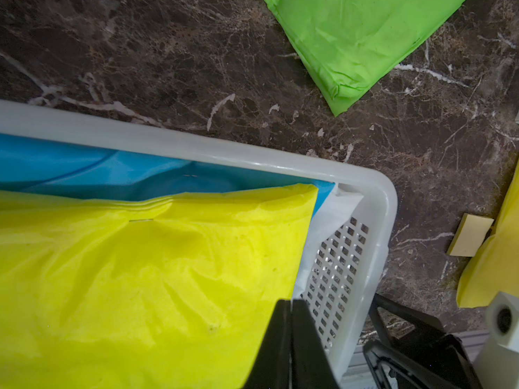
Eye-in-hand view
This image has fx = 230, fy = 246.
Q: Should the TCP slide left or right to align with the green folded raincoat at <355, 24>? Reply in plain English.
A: It's right for the green folded raincoat at <355, 24>.
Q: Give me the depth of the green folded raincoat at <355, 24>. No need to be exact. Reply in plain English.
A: Around 22 cm.
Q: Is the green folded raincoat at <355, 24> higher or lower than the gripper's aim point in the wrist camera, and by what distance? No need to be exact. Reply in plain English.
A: 11 cm up in the tool frame.
